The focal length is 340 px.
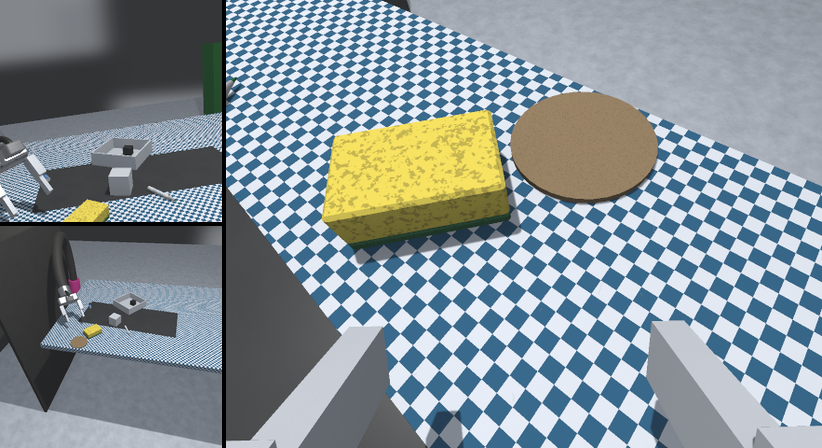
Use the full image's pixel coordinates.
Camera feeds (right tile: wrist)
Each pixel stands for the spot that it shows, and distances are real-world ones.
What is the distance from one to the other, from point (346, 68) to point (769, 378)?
332 millimetres

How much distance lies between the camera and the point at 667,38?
1534mm

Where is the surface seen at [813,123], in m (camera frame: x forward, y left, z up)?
(1.221, -1.046, 0.362)

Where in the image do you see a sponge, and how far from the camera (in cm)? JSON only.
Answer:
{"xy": [415, 180], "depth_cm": 16.4}

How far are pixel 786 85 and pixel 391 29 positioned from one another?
5.233 ft

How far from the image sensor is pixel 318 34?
0.296 m

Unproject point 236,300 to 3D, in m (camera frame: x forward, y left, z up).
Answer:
(0.171, 0.145, -0.039)

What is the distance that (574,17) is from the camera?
1.669 m

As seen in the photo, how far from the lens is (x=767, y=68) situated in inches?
54.73

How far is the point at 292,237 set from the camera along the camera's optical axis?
7.44 inches

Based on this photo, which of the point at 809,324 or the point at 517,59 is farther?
the point at 517,59

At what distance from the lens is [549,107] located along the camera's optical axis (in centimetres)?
22.6

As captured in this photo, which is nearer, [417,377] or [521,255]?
[417,377]

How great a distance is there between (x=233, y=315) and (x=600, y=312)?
0.179 m

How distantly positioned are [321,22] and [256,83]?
88mm

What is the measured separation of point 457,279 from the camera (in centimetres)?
17.0

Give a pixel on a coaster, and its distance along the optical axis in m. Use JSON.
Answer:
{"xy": [584, 147], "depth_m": 0.206}

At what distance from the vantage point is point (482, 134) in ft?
0.583

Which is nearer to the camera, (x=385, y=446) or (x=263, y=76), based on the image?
(x=385, y=446)
